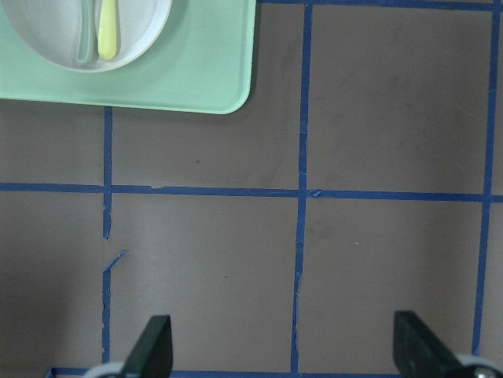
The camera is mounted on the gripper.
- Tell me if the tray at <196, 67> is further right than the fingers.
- No.
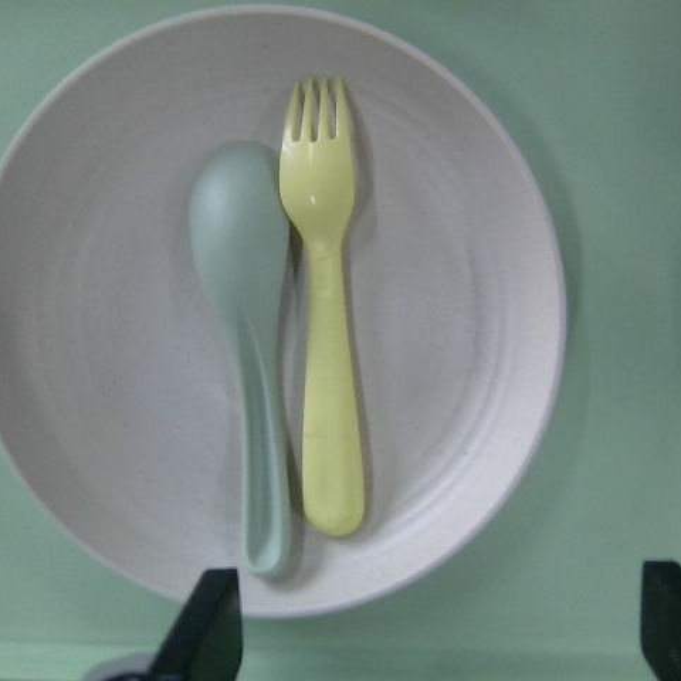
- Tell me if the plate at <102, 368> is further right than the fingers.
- No.
